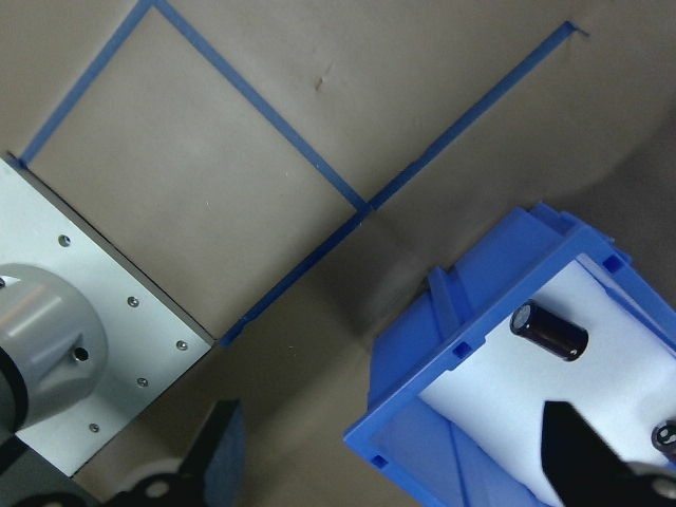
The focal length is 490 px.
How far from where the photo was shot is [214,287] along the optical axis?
44.9cm

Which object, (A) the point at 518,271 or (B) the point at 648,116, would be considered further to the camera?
(B) the point at 648,116

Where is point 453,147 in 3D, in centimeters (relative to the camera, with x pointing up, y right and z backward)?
(8.6, 9.0, -39.4)

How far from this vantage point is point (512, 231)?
37.3cm

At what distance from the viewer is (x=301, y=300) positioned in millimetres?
445

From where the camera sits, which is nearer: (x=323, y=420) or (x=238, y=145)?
(x=238, y=145)

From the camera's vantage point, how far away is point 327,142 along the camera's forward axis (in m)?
0.401

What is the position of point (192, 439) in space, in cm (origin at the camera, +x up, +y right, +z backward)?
(-19.1, -15.4, -50.1)

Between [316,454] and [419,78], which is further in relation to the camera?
[316,454]

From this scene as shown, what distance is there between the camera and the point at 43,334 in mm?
410

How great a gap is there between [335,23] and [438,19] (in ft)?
0.257

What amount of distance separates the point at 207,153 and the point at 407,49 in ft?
0.600

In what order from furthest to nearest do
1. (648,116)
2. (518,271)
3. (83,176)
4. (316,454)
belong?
(316,454) → (83,176) → (648,116) → (518,271)

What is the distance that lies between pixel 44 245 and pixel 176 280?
0.402 feet

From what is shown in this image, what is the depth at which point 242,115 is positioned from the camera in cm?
40.1

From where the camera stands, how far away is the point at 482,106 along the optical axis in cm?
38.3

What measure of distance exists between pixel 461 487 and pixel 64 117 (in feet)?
1.437

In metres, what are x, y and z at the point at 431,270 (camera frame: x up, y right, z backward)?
(-0.015, 0.077, -0.425)

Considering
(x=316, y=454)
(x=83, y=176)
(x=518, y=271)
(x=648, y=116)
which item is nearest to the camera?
(x=518, y=271)

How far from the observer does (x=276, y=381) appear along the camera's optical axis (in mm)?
473

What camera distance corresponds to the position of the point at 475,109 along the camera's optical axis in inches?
15.11

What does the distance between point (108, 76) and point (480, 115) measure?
0.303 m

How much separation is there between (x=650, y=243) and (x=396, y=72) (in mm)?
251
